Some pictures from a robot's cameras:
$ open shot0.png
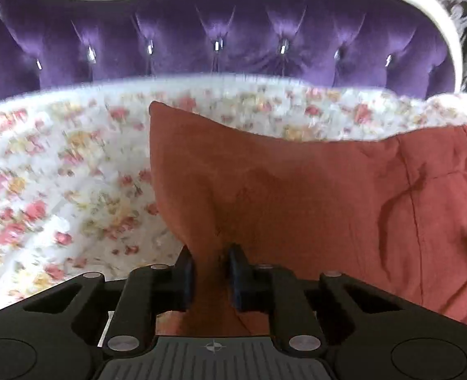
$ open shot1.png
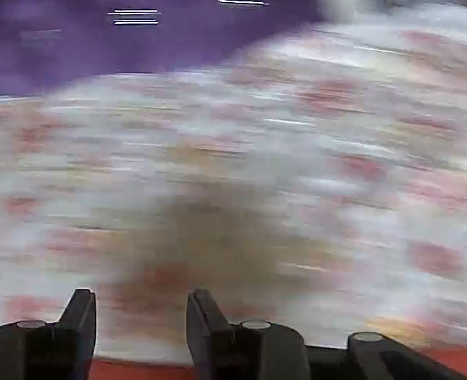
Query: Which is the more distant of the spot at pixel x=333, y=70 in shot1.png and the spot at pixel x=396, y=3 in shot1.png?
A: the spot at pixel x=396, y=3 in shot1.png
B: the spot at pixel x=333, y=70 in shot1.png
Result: A
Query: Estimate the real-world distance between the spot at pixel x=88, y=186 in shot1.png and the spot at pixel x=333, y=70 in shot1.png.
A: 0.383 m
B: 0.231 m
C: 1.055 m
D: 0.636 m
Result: B
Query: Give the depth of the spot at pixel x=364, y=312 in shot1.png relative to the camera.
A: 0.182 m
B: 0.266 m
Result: B
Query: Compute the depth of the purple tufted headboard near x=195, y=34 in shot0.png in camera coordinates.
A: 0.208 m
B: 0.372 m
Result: B
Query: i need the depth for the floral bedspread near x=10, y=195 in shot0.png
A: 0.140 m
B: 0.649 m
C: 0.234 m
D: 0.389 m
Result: C
